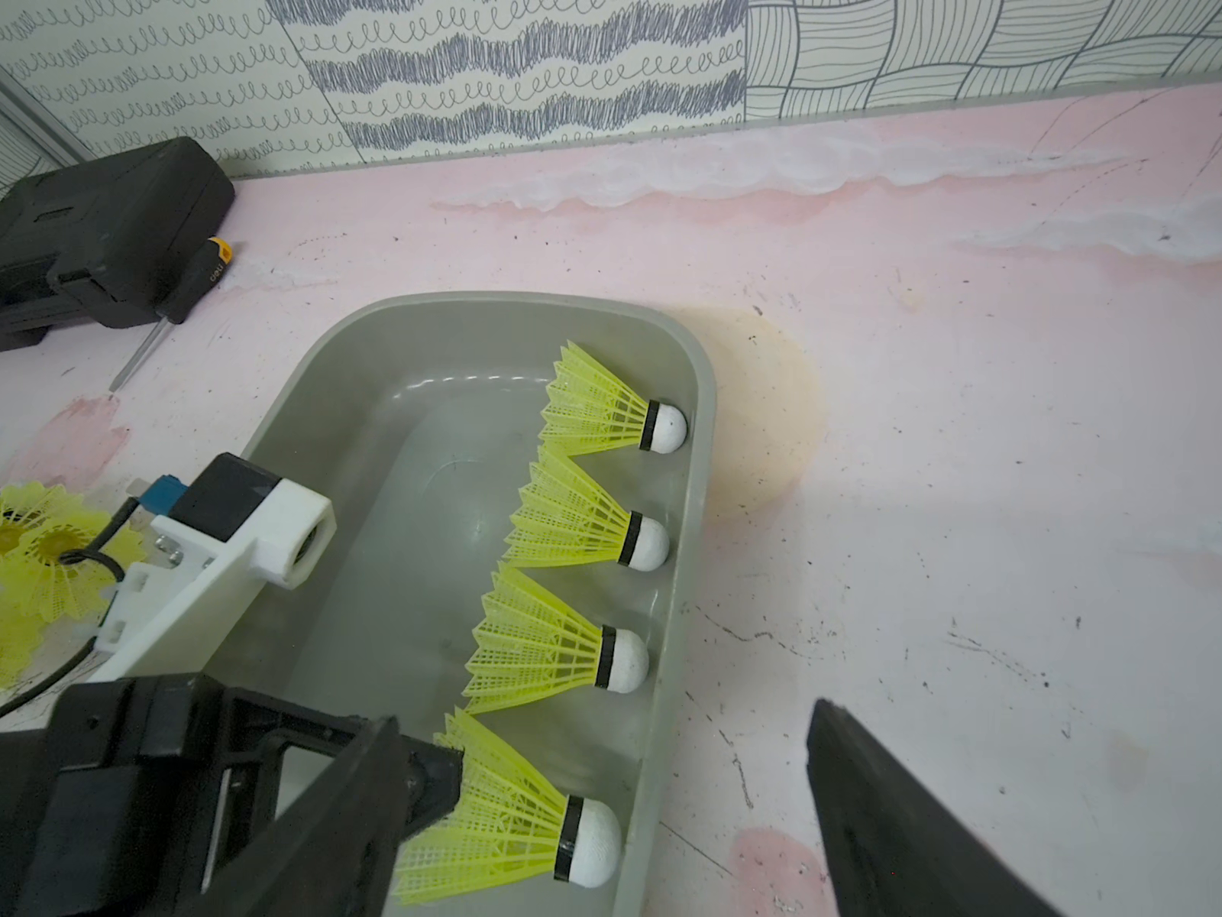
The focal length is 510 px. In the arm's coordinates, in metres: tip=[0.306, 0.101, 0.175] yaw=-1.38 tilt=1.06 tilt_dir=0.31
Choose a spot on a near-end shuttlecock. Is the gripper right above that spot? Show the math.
Near-end shuttlecock: pixel (571, 523)
Where the gripper would land: (660, 772)
Error right in the picture ~ -0.040 m
Error up in the picture ~ 0.097 m
Picture right, in the arm's axes = (cos(yaw), sin(yaw)) = (cos(-1.38), sin(-1.38)) = (0.190, -0.982)
Picture up, in the arm's axes = (-sin(yaw), cos(yaw)) = (0.982, 0.190)
Move = error right * picture right + error up * picture up = -0.040 * (0.190, -0.982) + 0.097 * (0.982, 0.190) = (0.088, 0.058) m
Goal = tip + move = (0.306, 0.101) + (0.088, 0.058) = (0.394, 0.159) m
Length of the move = sqrt(0.088**2 + 0.058**2) = 0.105 m
Lined up (within 0.02 m)? 0.105 >= 0.02, so no
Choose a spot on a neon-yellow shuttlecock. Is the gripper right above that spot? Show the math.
Neon-yellow shuttlecock: pixel (541, 654)
Where the gripper would land: (660, 772)
Error right in the picture ~ -0.051 m
Error up in the picture ~ 0.041 m
Picture right, in the arm's axes = (cos(yaw), sin(yaw)) = (cos(-1.38), sin(-1.38)) = (0.190, -0.982)
Picture up, in the arm's axes = (-sin(yaw), cos(yaw)) = (0.982, 0.190)
Move = error right * picture right + error up * picture up = -0.051 * (0.190, -0.982) + 0.041 * (0.982, 0.190) = (0.031, 0.058) m
Goal = tip + move = (0.306, 0.101) + (0.031, 0.058) = (0.337, 0.159) m
Length of the move = sqrt(0.031**2 + 0.058**2) = 0.066 m
Lined up (within 0.02 m)? 0.066 >= 0.02, so no
